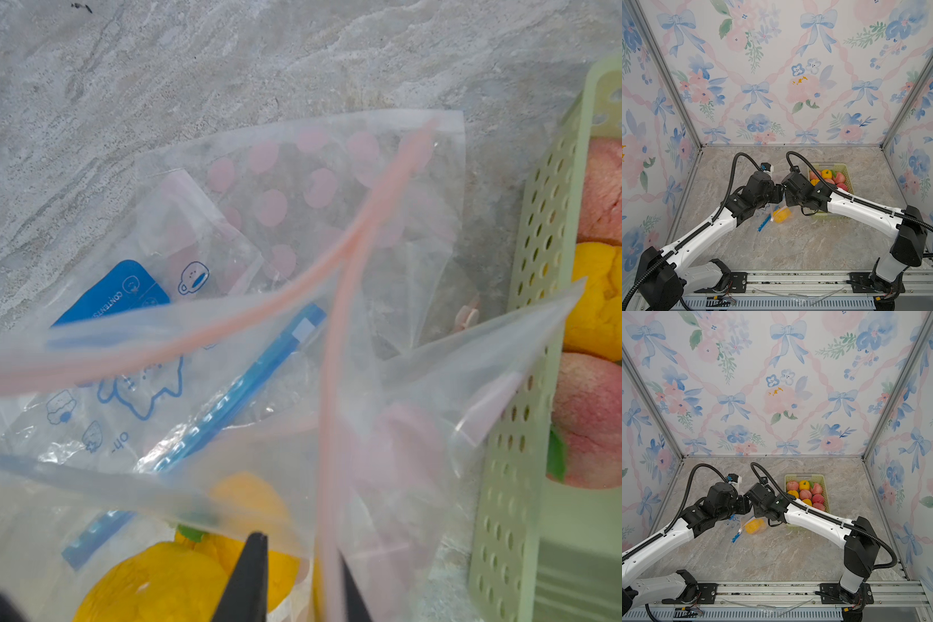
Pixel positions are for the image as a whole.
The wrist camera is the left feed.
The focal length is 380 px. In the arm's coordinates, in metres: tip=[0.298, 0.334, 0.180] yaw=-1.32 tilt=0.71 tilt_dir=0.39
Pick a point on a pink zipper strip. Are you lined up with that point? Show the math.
Pink zipper strip: at (327, 411)
Where the gripper would land if it went straight down: (323, 483)
Offset right in the picture ~ 0.003 m
Offset up in the picture ~ 0.045 m
Picture right, in the arm's axes = (cos(yaw), sin(yaw)) = (cos(-1.32), sin(-1.32)) = (0.248, -0.969)
Picture up, in the arm's axes = (-sin(yaw), cos(yaw)) = (0.969, 0.248)
Move = offset right * picture right + offset up * picture up = 0.003 * (0.248, -0.969) + 0.045 * (0.969, 0.248) = (0.044, 0.008) m
Goal = tip + move = (0.298, 0.334) + (0.044, 0.008) = (0.342, 0.342) m
Distance to move = sqrt(0.044**2 + 0.008**2) = 0.045 m
Lined up (within 0.02 m)? 0.045 >= 0.02, so no
